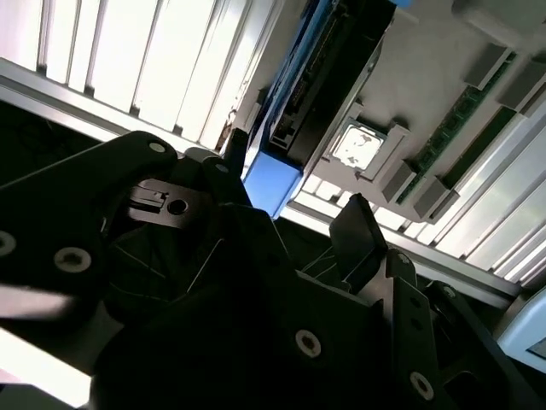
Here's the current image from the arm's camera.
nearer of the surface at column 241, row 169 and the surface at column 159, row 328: The surface at column 159, row 328.
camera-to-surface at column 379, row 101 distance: 27.4 centimeters.
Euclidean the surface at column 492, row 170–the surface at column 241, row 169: 28.3 centimeters.
